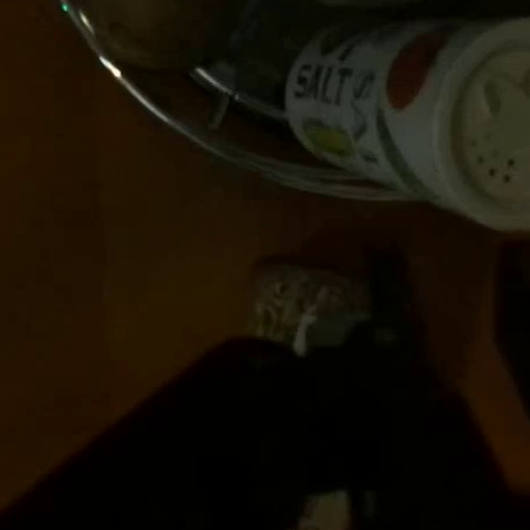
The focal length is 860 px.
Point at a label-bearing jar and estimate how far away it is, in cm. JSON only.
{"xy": [310, 304], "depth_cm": 21.3}
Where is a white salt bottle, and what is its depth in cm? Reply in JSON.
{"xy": [357, 101], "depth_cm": 18.7}
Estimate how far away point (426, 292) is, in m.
0.262
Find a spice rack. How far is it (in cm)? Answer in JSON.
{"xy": [204, 141], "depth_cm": 22.5}
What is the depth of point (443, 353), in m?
0.259
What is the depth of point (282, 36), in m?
0.240
